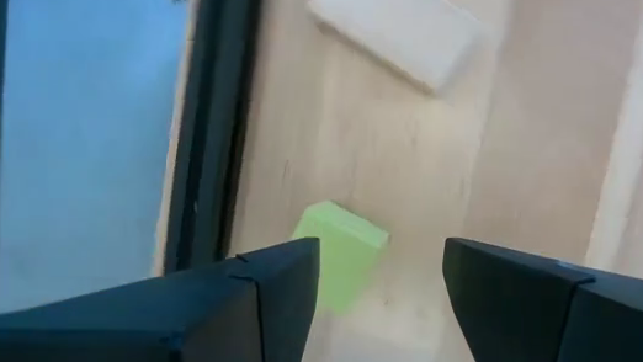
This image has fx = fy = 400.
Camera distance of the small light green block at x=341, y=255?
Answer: Roughly 15.1 centimeters from the viewpoint.
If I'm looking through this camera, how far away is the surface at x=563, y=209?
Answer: 14.6 centimeters, roughly.
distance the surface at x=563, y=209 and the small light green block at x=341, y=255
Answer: It comes to 8.6 centimeters.
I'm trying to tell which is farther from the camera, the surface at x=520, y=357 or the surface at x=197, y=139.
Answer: I think the surface at x=197, y=139.
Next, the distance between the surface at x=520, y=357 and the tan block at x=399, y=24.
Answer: Close to 12.5 centimeters.
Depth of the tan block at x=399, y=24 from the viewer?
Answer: Its depth is about 15.4 centimeters.
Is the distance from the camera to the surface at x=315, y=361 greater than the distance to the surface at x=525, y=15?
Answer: Yes.
